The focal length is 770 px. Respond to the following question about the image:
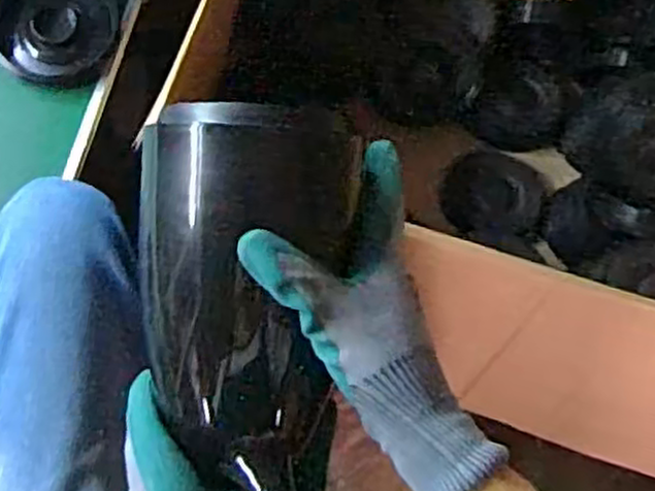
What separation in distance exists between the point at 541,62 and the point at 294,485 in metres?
0.773

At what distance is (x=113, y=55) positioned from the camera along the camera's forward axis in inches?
27.43

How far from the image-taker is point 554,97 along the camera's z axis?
1066 millimetres

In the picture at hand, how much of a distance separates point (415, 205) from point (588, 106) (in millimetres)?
250

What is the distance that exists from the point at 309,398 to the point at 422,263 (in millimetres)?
297

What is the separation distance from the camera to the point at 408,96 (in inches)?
42.47

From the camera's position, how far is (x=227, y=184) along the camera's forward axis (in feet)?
1.393

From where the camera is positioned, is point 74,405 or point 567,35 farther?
point 567,35

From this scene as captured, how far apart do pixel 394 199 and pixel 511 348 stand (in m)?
0.341

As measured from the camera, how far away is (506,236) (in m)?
1.052

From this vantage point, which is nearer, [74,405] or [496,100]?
[74,405]

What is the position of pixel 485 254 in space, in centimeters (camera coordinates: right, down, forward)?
(13.2, 0.4, 72.6)

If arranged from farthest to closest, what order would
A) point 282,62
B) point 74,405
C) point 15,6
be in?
point 282,62 → point 15,6 → point 74,405

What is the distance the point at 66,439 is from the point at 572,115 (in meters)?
0.802

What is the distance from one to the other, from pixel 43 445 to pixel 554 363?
46.7 centimetres

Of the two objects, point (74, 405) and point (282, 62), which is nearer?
point (74, 405)

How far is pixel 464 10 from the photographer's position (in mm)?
1037

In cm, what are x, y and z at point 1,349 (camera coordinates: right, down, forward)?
(-21.6, 7.1, 49.1)

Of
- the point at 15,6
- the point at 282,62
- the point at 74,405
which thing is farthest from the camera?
the point at 282,62

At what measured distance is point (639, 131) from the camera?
3.391ft

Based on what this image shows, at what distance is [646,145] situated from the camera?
1.034 meters

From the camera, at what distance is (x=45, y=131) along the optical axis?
2.179 ft

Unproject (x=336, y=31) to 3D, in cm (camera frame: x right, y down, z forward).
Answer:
(1.1, -28.6, 102.7)
